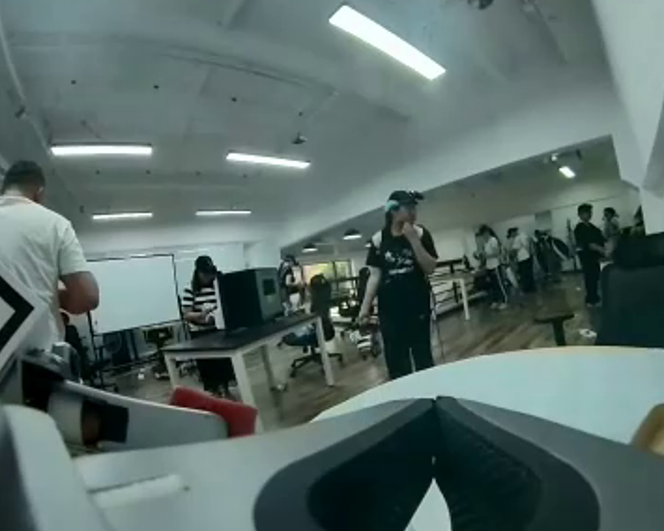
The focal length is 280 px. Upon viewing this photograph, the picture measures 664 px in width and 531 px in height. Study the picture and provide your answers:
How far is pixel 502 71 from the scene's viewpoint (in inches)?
96.51

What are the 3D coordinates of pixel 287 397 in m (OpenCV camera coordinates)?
(-0.480, 1.245, 2.704)

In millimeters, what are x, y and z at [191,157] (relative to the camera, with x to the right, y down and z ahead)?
(-2762, -1979, 5422)

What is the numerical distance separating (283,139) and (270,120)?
2.228 ft

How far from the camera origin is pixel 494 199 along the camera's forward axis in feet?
14.804

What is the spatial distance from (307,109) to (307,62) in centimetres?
120.0

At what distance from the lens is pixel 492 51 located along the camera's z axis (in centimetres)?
216.1

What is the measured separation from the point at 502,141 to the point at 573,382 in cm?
328.1

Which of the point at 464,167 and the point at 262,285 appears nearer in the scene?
the point at 262,285

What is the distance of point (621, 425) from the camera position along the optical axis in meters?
0.254

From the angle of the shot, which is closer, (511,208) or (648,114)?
(648,114)

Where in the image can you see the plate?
[425,520]

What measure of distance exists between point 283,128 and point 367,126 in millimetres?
1382

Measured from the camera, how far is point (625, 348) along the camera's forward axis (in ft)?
1.503

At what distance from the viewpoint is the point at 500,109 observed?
2732 millimetres

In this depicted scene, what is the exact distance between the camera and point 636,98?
784 mm

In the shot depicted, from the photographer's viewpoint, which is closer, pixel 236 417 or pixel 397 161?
pixel 236 417

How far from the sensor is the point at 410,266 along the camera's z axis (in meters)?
1.746
